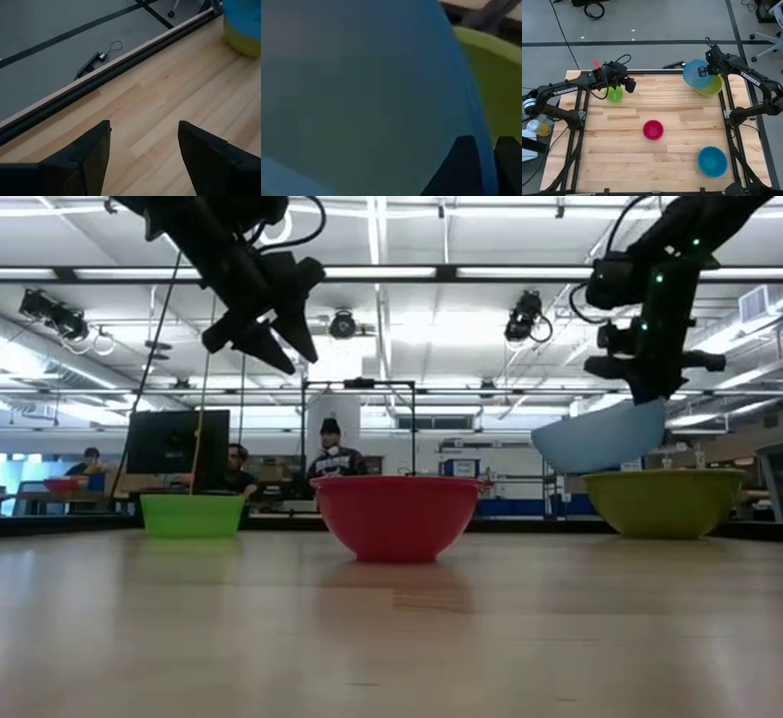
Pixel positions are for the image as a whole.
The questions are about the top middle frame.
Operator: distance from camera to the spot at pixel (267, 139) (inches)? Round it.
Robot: 6
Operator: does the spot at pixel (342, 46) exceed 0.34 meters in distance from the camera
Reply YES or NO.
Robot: NO.
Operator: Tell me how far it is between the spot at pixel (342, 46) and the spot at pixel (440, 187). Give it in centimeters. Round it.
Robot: 7
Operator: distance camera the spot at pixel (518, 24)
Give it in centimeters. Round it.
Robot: 25
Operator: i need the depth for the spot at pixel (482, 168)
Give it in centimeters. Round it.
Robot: 8
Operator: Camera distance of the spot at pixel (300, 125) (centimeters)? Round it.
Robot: 15
